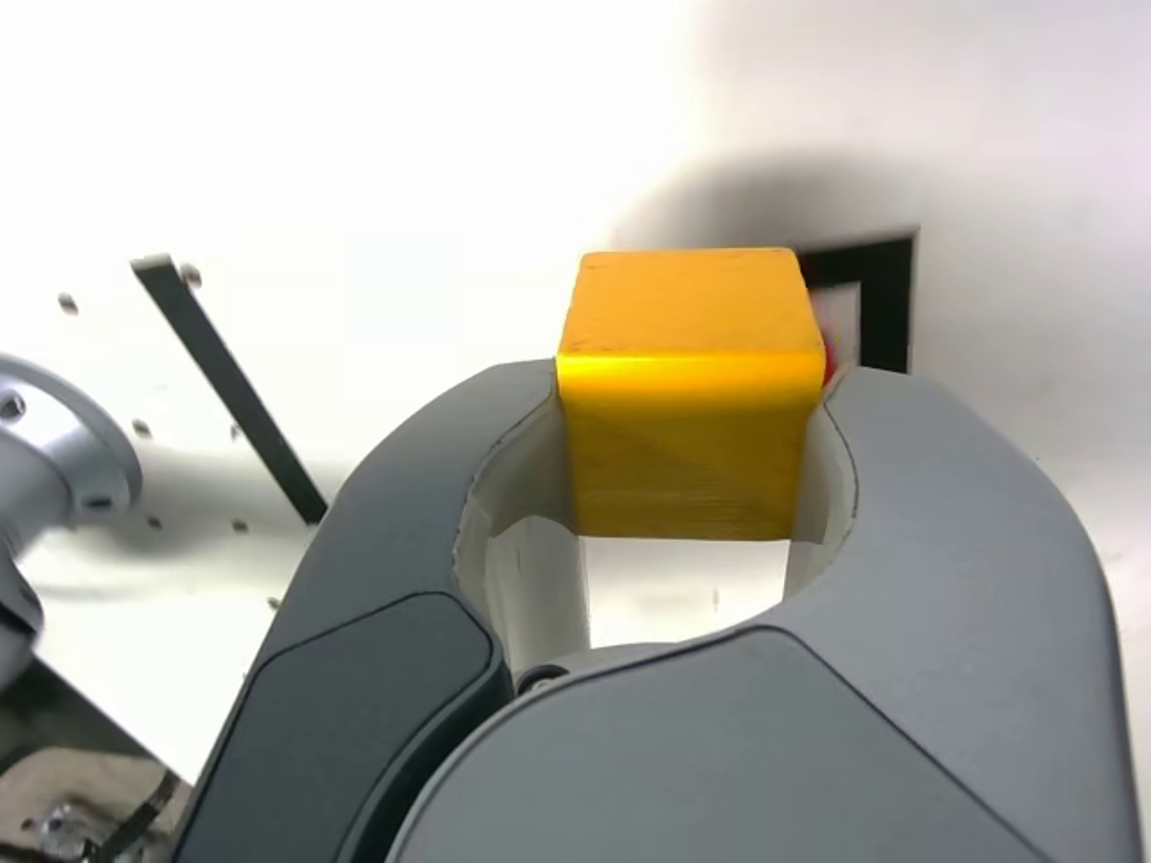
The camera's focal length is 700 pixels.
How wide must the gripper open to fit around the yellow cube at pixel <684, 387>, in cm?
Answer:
3.8 centimeters.
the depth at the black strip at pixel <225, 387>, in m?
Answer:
0.310 meters.
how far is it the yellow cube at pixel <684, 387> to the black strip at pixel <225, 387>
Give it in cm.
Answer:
26.9 centimeters.
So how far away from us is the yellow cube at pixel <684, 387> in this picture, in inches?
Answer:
4.0 inches.
